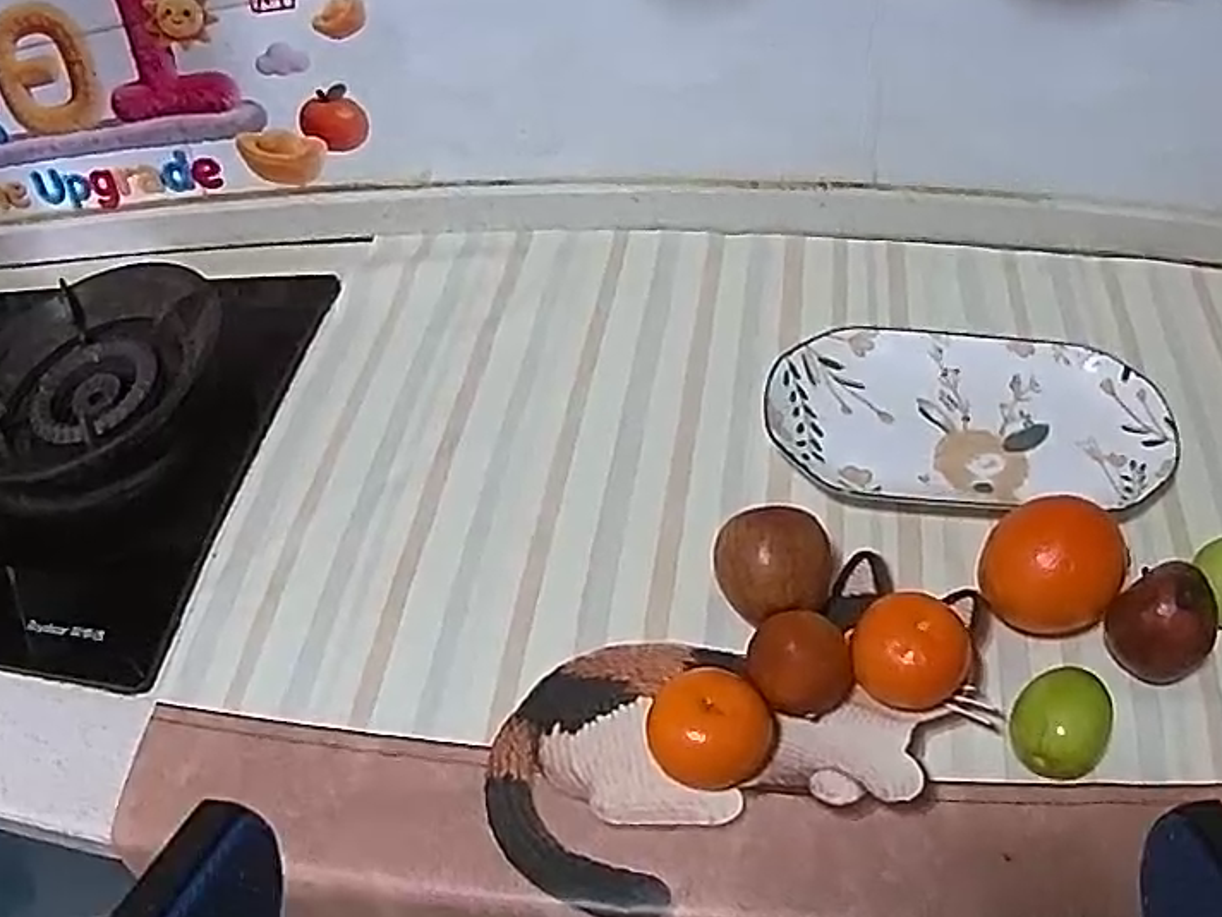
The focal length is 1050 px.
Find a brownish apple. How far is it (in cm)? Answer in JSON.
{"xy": [771, 560], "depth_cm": 56.4}
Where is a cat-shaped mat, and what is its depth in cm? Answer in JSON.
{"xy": [594, 727], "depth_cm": 55.5}
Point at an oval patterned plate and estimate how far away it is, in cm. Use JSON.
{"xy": [968, 418], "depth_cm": 68.8}
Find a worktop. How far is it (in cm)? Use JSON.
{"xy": [526, 397], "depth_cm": 72.5}
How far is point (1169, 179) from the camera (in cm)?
76.9
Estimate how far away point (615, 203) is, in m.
0.83
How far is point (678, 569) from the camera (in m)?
0.62
